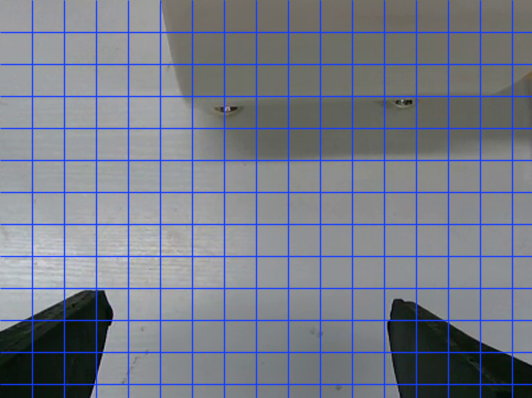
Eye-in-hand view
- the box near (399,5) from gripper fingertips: 128 millimetres.
